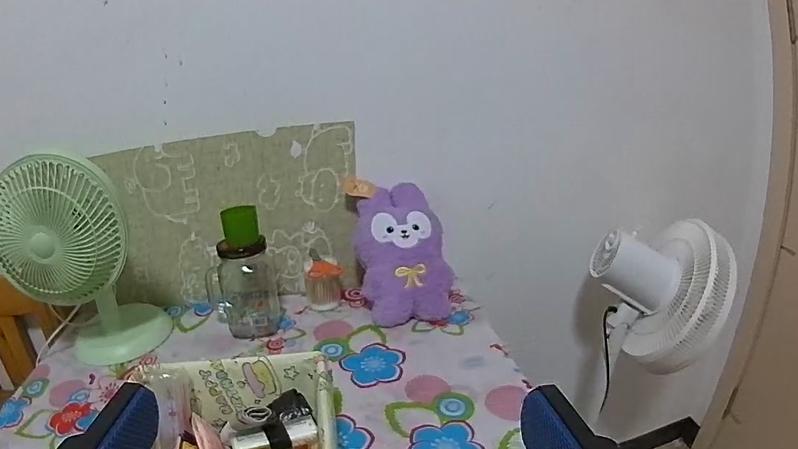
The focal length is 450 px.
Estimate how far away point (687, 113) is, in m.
0.705
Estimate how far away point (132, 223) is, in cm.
71.0
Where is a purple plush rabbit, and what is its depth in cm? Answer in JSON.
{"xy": [408, 279], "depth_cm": 62.6}
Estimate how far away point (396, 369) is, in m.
0.542
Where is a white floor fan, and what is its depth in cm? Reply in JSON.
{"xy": [673, 286], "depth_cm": 60.4}
